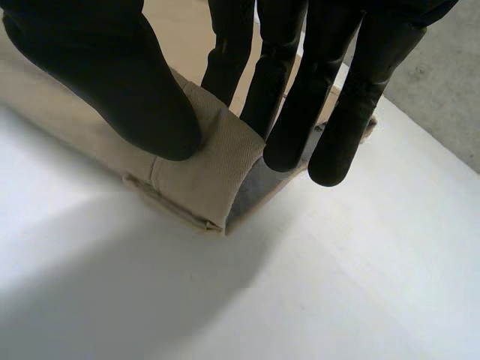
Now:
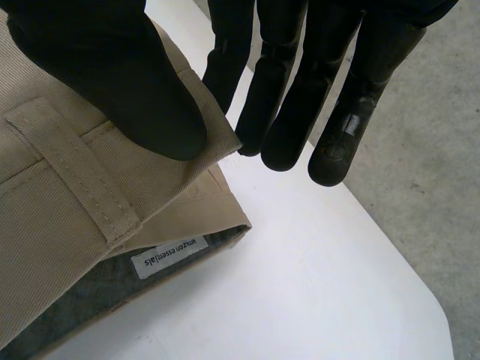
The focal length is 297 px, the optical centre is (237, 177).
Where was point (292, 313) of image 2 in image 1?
[439, 255]
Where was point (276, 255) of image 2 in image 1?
[406, 204]
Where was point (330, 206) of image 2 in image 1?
[432, 160]
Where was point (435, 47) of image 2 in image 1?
out of view
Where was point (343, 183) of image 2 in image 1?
[434, 138]
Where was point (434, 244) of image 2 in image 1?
out of view
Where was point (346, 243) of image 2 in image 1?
[459, 193]
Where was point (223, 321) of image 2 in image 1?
[388, 259]
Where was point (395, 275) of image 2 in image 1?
out of view
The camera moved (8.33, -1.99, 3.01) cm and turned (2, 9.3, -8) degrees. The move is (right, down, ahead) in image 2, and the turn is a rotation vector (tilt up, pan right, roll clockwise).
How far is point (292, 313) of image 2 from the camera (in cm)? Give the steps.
Match in image 1: (439, 255)
Lens distortion: small
Corrected for the turn = (439, 255) rotated by (-2, -9.3, 8) degrees = (365, 281)
Disparity in x = 365 - 292 = 73 px
Pixels from centre = 365 - 237 = 128 px
Depth = (focal length × move right - pixels from centre × move ahead) / disparity = (297 × 8.33 - 128 × 3.01) / 73 = (2474.01 - 385.28) / 73 = 2088.73 / 73 = 28.6 cm
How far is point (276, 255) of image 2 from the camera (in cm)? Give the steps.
Match in image 1: (406, 204)
Lens distortion: small
Corrected for the turn = (406, 204) rotated by (-2, -9.3, 8) degrees = (342, 231)
Disparity in x = 342 - 276 = 66 px
Pixels from centre = 342 - 237 = 105 px
Depth = (focal length × move right - pixels from centre × move ahead) / disparity = (297 × 8.33 - 105 × 3.01) / 66 = (2474.01 - 316.05) / 66 = 2157.96 / 66 = 32.7 cm
